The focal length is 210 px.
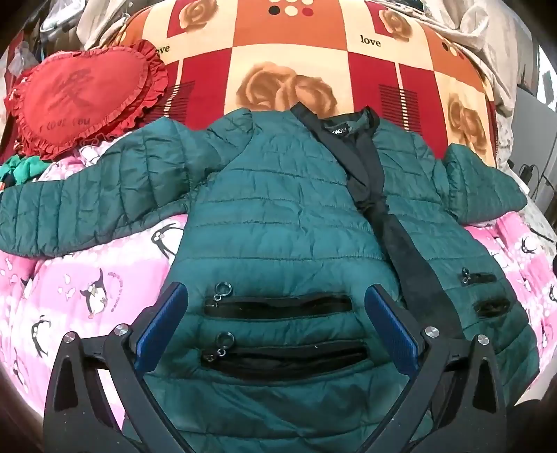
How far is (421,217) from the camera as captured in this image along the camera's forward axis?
27.5 cm

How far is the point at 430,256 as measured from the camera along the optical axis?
0.679 feet

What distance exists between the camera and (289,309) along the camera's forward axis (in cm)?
14.5

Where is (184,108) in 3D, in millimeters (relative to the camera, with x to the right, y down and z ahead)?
(-201, -268, 393)

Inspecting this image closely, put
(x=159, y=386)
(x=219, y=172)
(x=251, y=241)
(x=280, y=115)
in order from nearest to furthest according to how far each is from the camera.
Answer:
1. (x=159, y=386)
2. (x=251, y=241)
3. (x=219, y=172)
4. (x=280, y=115)

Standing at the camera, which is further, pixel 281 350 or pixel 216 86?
pixel 216 86

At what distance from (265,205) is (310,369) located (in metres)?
0.166

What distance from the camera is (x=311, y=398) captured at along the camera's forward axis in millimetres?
99

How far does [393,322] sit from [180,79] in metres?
0.581

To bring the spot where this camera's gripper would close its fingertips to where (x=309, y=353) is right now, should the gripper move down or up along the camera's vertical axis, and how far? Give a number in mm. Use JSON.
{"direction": "down", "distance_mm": 45}

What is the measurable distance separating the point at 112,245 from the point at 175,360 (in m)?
0.176

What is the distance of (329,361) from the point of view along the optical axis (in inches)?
4.59

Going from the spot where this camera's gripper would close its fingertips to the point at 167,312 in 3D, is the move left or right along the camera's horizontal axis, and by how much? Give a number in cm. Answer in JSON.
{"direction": "left", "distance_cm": 5.1}

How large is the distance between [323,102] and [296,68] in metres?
0.102

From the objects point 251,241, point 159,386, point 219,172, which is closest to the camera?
point 159,386

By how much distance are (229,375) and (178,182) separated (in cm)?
23.2

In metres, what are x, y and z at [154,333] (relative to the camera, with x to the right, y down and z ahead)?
(-0.051, 0.044, 0.073)

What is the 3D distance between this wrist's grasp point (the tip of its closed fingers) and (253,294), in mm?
33

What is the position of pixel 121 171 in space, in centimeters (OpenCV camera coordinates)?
(-21.2, -7.9, 23.5)

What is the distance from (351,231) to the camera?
0.692 ft

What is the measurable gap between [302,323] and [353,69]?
1.700 feet

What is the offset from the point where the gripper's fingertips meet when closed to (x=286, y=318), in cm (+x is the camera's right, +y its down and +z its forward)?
(0.8, 2.7, 1.1)

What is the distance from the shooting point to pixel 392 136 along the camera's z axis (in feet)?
1.135

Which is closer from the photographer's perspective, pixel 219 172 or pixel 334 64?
pixel 219 172

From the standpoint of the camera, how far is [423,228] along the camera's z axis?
0.795 feet

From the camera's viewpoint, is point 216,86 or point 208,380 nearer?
point 208,380

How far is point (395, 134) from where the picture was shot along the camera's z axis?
0.349m
